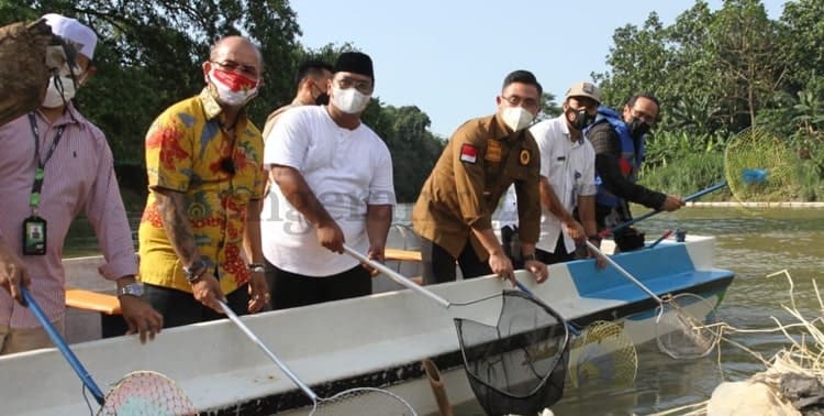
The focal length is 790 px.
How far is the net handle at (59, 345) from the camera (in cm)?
241.6
